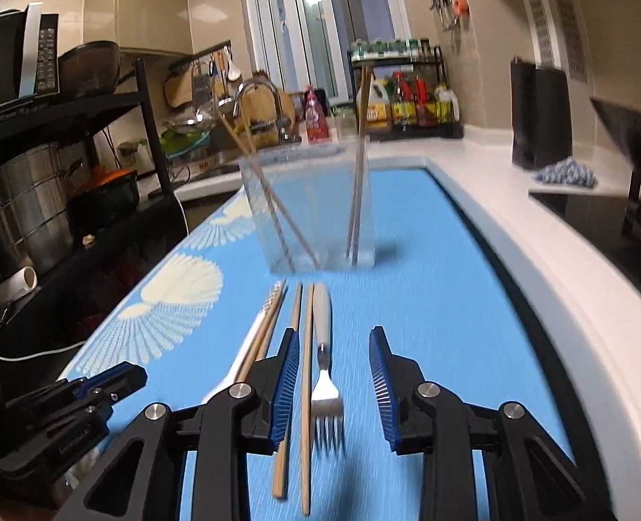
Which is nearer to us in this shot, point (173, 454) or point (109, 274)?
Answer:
point (173, 454)
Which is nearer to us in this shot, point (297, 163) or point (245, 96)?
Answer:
point (297, 163)
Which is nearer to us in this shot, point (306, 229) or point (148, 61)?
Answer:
point (306, 229)
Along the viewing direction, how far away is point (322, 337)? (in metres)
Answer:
about 0.249 metres
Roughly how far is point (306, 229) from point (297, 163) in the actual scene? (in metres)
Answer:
about 0.082 metres
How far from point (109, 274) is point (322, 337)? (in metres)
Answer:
about 0.757 metres
